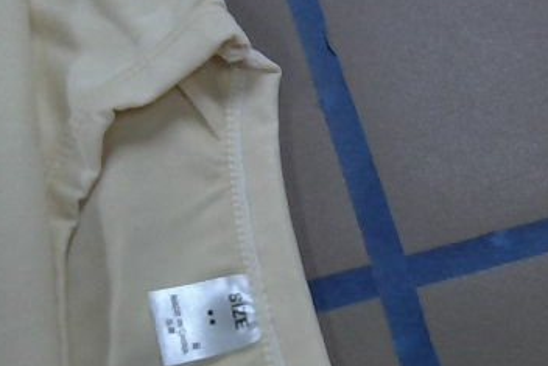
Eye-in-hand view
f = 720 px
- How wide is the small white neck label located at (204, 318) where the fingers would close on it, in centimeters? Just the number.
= 2.6
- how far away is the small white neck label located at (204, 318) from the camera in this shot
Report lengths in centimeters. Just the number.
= 19.2
